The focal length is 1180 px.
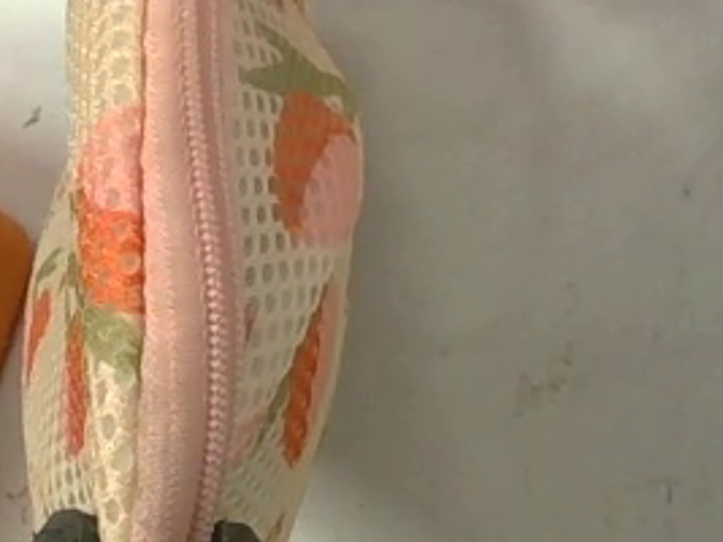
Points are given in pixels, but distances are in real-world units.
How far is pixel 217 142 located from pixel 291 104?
22 millimetres

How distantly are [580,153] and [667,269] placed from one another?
4.0 cm

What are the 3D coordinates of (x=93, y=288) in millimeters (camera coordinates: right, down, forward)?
(-27, 2, 117)

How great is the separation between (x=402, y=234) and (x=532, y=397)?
0.065 meters

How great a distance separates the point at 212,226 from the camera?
0.374 ft

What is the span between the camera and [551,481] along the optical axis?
0.284m

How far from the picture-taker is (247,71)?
0.421 feet

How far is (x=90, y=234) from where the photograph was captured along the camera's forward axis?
117mm

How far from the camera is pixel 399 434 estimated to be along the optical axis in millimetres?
315

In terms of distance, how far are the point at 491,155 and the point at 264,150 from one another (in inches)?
7.86

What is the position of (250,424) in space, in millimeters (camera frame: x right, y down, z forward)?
(-12, 16, 124)

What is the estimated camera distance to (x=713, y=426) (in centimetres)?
26.4

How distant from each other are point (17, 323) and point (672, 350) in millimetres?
262

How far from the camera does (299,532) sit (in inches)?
12.89

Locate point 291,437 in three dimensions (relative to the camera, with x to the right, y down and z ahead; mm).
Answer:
(-9, 21, 148)

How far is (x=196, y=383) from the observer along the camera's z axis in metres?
0.111

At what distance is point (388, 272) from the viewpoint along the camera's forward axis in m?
0.334
